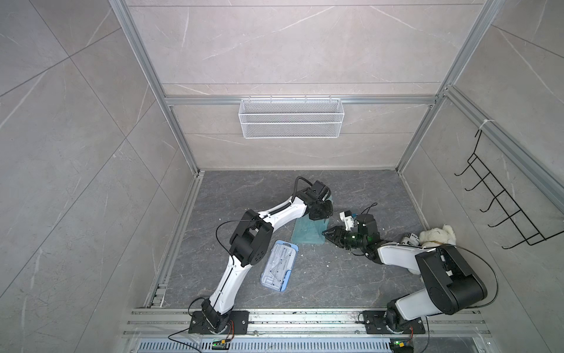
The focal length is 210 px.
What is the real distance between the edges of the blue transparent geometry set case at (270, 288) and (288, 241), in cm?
20.2
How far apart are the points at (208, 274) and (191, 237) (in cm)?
19.9
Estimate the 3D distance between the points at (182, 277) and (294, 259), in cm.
45.1
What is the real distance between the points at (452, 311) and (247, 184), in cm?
95.6
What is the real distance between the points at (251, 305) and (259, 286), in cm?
7.2
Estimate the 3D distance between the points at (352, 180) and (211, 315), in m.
0.910
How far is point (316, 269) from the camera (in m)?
0.874
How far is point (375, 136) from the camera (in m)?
1.107
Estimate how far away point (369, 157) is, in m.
1.214
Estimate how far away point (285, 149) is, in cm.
116.9
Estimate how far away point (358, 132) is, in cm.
108.4
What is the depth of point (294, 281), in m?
0.843
